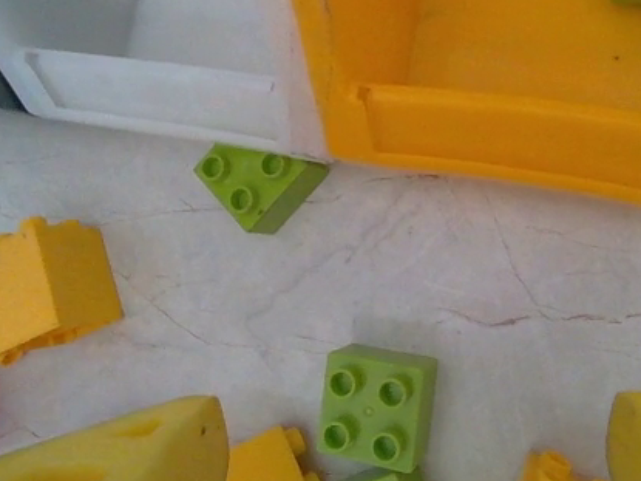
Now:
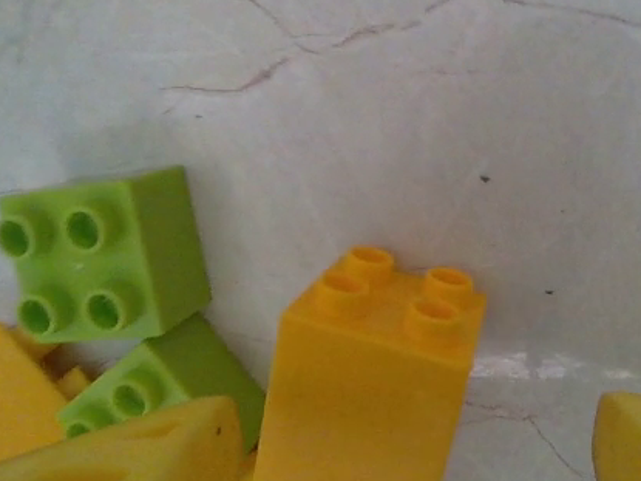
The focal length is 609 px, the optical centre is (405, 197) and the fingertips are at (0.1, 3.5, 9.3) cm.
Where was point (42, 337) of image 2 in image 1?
[331, 451]
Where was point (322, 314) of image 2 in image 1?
out of view
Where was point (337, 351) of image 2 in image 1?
out of view
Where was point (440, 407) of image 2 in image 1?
out of view
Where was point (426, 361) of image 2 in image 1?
out of view
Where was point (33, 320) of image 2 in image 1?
[328, 437]
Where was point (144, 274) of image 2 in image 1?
[413, 429]
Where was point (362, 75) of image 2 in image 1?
[575, 341]
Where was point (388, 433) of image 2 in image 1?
out of view
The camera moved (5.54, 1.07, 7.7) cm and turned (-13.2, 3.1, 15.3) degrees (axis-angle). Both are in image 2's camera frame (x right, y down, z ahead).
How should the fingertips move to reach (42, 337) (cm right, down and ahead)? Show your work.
Match in image 1: (331, 451)
Lens distortion: small
Corrected for the turn = (331, 451) rotated by (13.2, -3.1, -15.3) degrees = (351, 314)
Parallax in x = 351 - 42 = 309 px
Pixels from centre = 351 - 405 = -54 px
Depth = (focal length × move right - pixels from centre × move ahead) / parallax = (609 × 5.54 - (-54) × 7.7) / 309 = (3373.86 - (-415.8)) / 309 = 3789.66 / 309 = 12.3 cm
Right of the camera = (x - centre x) × depth / focal length = (42 - 405) × 12.3 / 609 = -7.3 cm
Down from the camera = (y - centre y) × depth / focal length = (337 - 197) × 12.3 / 609 = 2.8 cm
From the fingertips = (right, down, depth) - fingertips = (-7.3, 2.8, 12.3) - (0.1, 3.5, 9.3) = (-7.4, -0.7, 3.0) cm
Between the fingers? no
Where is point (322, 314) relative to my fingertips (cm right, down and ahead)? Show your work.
Match in image 1: out of view, so can't triangulate
Depth ≈ 10.0 cm
Right of the camera = (x - centre x) × depth / focal length = (322 - 405) × 10.0 / 609 = -1.4 cm
Down from the camera = (y - centre y) × depth / focal length = (314 - 197) × 10.0 / 609 = 1.9 cm
From the fingertips = (right, down, depth) - fingertips = (-1.4, 1.9, 10.0) - (0.1, 3.5, 9.3) = (-1.5, -1.6, 0.7) cm
Between the fingers? maybe
